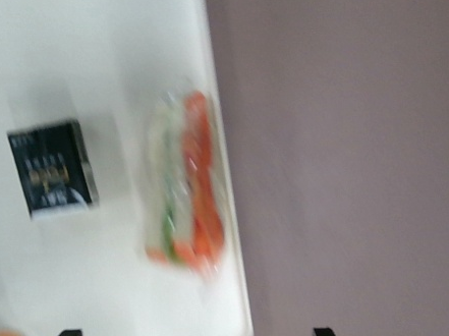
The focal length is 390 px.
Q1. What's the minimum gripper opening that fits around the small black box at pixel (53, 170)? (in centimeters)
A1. 5.5 cm or so.

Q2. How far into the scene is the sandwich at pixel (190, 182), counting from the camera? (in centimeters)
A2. Estimated at 31.1 cm.

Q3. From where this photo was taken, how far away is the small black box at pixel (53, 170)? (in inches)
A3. Close to 12.3 in.

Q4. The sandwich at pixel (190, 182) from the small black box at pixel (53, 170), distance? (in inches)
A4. I'd say 4.3 in.

